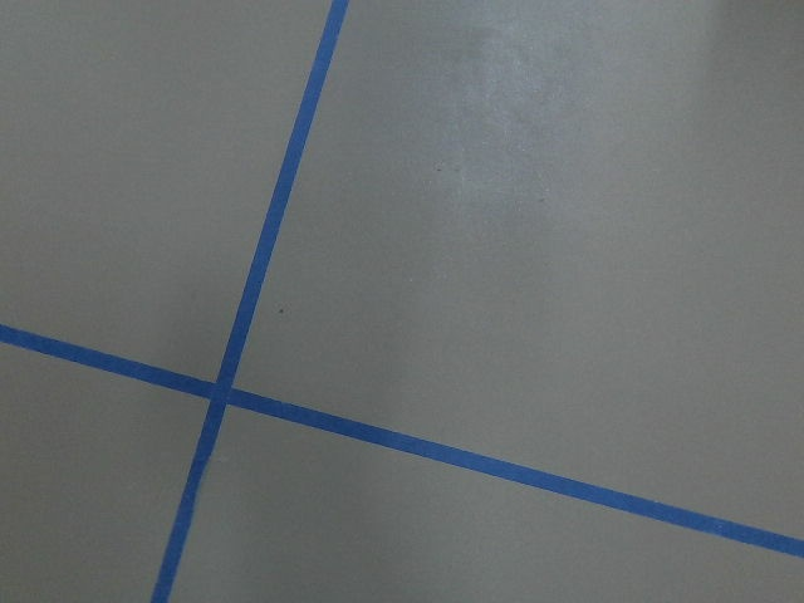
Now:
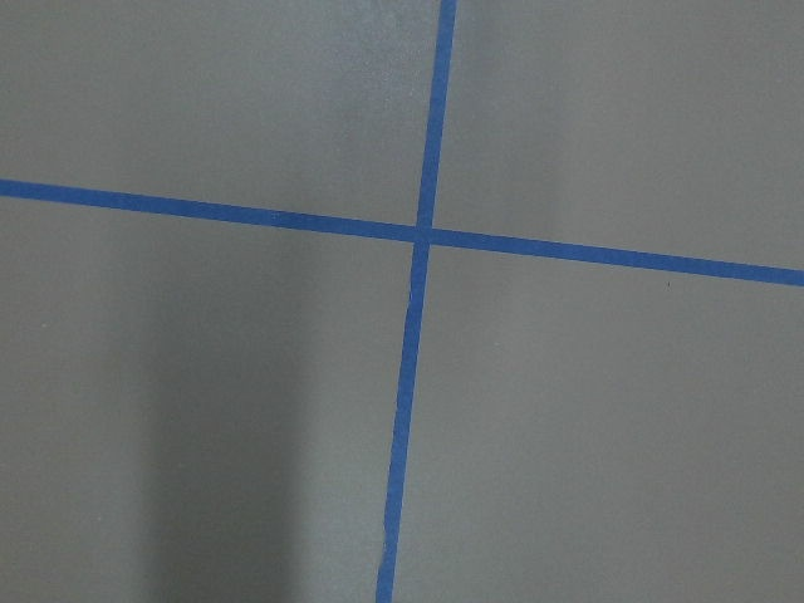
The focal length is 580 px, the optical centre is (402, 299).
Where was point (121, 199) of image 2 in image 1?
[566, 482]
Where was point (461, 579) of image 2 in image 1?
out of view
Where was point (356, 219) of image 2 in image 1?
[797, 536]
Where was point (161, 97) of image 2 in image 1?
[616, 382]
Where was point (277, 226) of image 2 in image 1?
[717, 533]
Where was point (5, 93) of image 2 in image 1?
[464, 356]
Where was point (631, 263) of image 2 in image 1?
out of view
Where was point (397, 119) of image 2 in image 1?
out of view
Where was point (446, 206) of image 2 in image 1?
out of view
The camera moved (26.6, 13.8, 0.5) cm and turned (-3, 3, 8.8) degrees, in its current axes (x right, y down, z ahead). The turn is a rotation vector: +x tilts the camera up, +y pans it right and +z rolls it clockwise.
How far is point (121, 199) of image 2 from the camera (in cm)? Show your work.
In image 1: (566, 482)
Lens distortion: small
Corrected for the turn = (566, 482) rotated by (3, -3, -8.8) degrees = (555, 423)
Shift in x = 555 - 121 = 434 px
Pixels from centre = 555 - 402 = 153 px
Depth = (focal length * move right - pixels from centre * move ahead) / shift = (580 * 26.6 - 153 * 0.5) / 434 = (15428 - 76.5) / 434 = 15351.5 / 434 = 35.4 cm
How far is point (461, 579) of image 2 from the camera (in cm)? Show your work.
In image 1: out of view, so can't triangulate
Depth ≈ 35.8 cm
